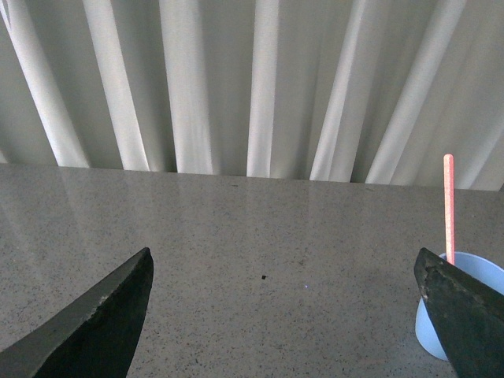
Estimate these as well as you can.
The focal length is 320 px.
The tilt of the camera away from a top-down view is 58 degrees.
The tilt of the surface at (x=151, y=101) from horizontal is 89 degrees.
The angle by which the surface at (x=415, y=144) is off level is 86 degrees.
